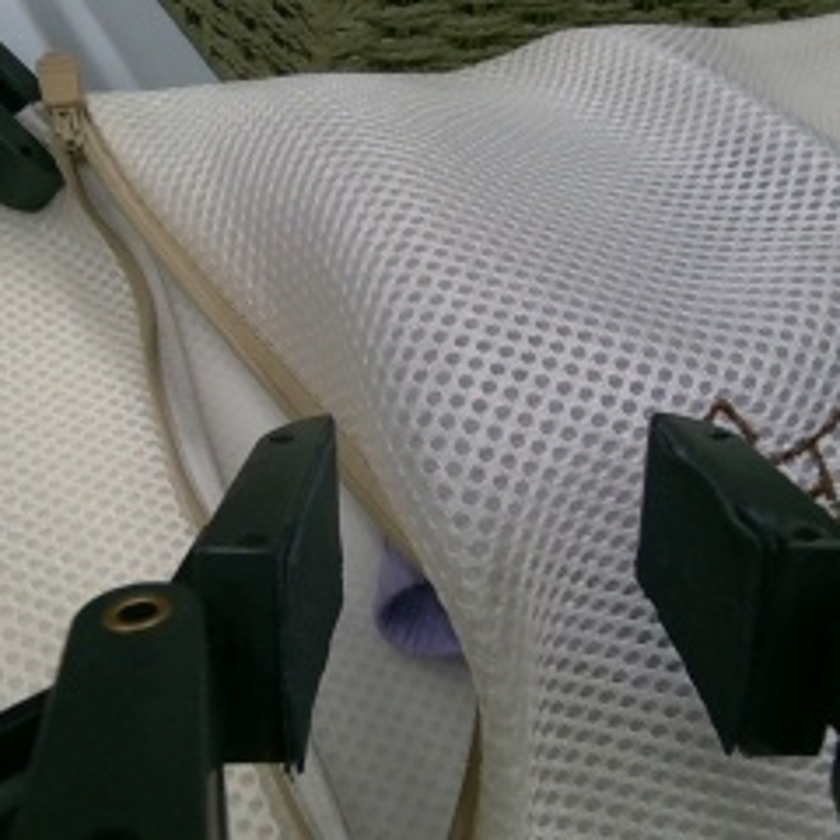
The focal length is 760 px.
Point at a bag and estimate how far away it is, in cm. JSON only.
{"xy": [792, 232], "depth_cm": 18.6}
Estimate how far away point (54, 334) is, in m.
0.205
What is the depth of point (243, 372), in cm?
19.4
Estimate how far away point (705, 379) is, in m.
0.155
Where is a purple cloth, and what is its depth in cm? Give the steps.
Pixel: (411, 621)
Opposite edges: (383, 561), (430, 655)
Size in pixels = √((430 − 383)² + (655 − 561)²) = 105 px
True size ≈ 2.3 cm
Depth = focal length × true size ÷ size in pixels = 760 × 2.3 ÷ 105 = 16.6 cm
